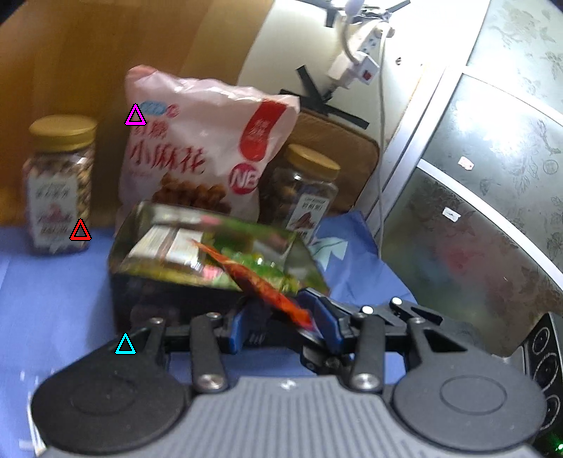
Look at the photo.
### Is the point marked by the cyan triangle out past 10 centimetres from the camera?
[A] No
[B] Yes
A

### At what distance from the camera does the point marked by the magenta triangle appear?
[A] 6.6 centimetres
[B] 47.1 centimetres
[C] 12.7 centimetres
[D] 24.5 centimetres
D

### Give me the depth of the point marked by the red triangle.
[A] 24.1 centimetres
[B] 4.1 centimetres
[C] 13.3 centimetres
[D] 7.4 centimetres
A

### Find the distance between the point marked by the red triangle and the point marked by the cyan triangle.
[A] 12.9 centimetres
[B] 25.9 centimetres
B

